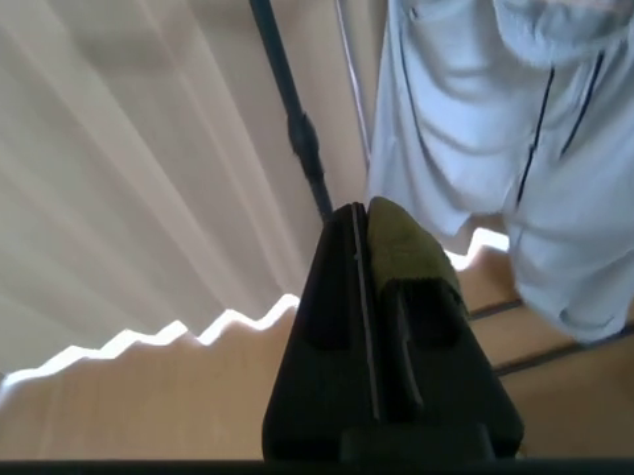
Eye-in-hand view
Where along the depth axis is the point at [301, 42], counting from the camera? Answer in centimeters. 74.3 cm or so.
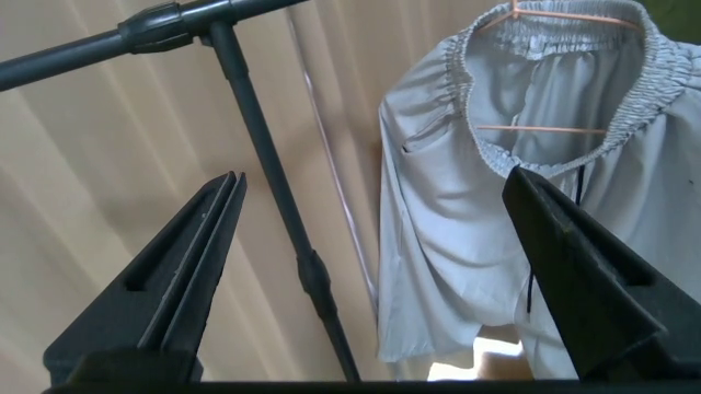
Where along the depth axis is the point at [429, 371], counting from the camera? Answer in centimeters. 113.3 cm or so.
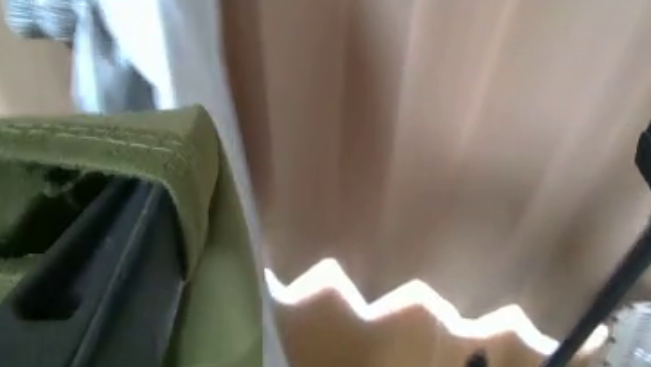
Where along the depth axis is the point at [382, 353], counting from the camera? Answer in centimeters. 110.1 cm or so.
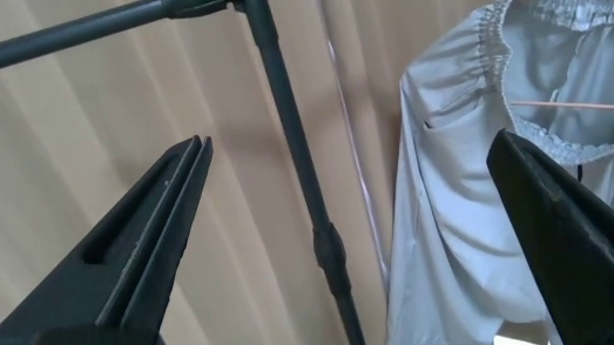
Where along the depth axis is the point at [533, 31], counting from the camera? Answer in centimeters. 41.3 cm or so.
